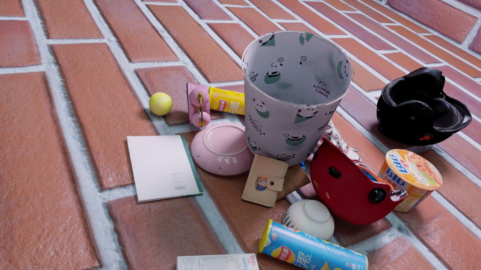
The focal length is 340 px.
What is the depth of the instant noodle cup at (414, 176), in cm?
92.8
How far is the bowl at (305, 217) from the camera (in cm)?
78.0
